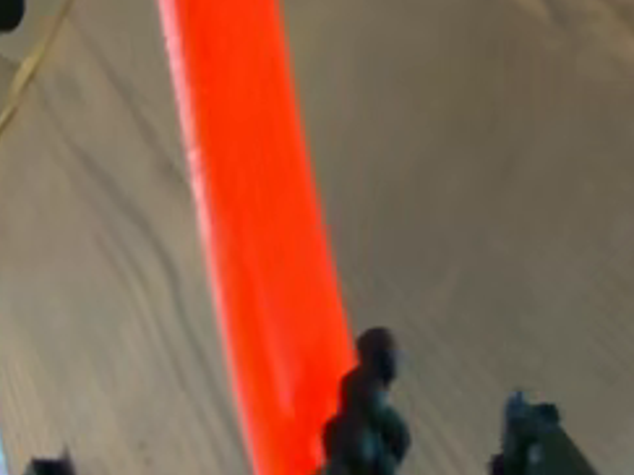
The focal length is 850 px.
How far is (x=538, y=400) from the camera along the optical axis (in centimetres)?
30.8

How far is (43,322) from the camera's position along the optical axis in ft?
2.124

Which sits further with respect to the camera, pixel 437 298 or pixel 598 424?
pixel 437 298

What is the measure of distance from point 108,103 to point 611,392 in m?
0.479

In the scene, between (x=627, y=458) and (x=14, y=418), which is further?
(x=14, y=418)

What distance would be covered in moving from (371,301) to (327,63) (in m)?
0.142

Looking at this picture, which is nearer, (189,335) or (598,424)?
(598,424)

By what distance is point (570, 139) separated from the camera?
32.3 centimetres

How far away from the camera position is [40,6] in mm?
771

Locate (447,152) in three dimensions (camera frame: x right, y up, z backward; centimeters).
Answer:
(5.9, 3.8, -37.3)

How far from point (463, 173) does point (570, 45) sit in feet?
0.232

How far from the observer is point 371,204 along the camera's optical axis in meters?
0.403

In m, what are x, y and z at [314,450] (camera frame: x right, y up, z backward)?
(0.000, -0.022, -0.092)

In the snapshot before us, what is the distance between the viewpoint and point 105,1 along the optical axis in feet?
2.341

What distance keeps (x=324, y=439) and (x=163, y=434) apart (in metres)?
0.417

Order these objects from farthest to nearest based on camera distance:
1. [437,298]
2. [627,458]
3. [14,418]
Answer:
[14,418]
[437,298]
[627,458]

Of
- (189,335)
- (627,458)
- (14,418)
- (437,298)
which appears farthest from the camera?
(14,418)

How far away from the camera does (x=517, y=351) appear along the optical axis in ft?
1.052

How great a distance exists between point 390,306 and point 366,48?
14.1cm

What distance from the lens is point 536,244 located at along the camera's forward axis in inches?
12.79

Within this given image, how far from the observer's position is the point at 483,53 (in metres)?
0.370

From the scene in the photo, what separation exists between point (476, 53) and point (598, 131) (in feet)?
0.267

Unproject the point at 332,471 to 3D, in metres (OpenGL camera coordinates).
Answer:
(0.002, -0.024, -0.088)
